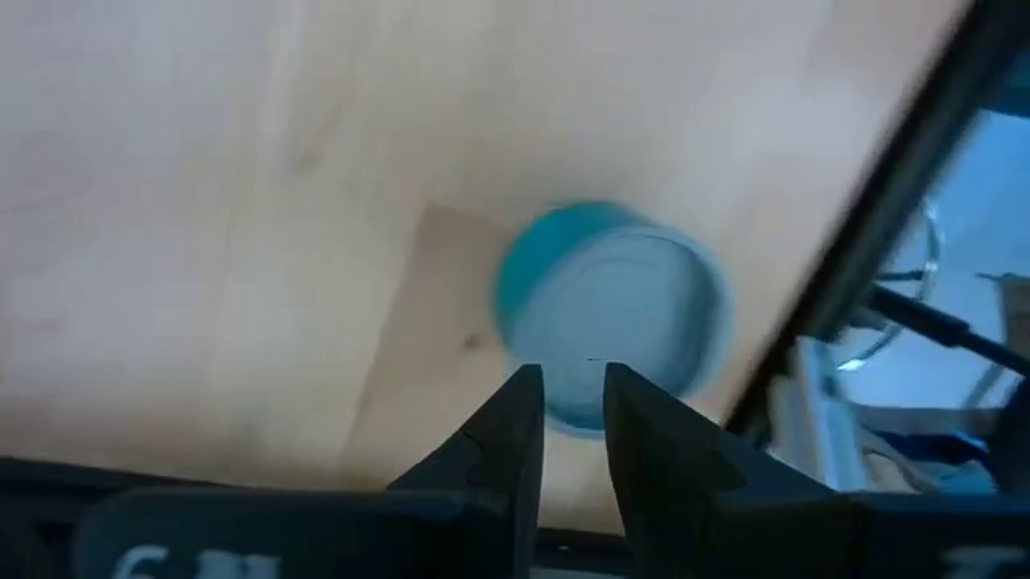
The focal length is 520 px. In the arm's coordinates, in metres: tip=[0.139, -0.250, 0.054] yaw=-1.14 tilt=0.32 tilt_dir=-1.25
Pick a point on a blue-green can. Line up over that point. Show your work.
Blue-green can: at (612, 314)
Spot straight below the gripper: (515, 317)
Offset right in the image ~ 0.028 m
Offset up in the image ~ -0.002 m
Image right, in the arm's axes = (cos(yaw), sin(yaw)) = (cos(-1.14), sin(-1.14)) = (0.418, -0.909)
Image up, in the arm's axes = (-sin(yaw), cos(yaw)) = (0.909, 0.418)
Move = offset right * image right + offset up * image up = 0.028 * (0.418, -0.909) + (-0.002) * (0.909, 0.418) = (0.010, -0.026) m
New position = tip + move = (0.139, -0.250) + (0.010, -0.026) = (0.149, -0.276) m
Length of the move = sqrt(0.010**2 + (-0.026)**2) = 0.028 m
Already lined up (within 0.02 m)? 0.028 >= 0.02, so no
